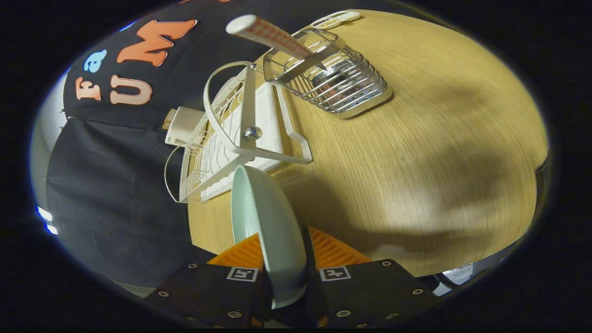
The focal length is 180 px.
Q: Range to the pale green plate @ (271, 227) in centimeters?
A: around 10 centimeters
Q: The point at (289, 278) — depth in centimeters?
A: around 8 centimeters
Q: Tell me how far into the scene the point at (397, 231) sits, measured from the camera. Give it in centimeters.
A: around 15 centimeters
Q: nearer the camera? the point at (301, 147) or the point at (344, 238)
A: the point at (344, 238)
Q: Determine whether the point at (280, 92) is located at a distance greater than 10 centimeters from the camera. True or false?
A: true
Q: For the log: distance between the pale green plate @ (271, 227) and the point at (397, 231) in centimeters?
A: around 13 centimeters
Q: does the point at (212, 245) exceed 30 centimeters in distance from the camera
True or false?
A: true
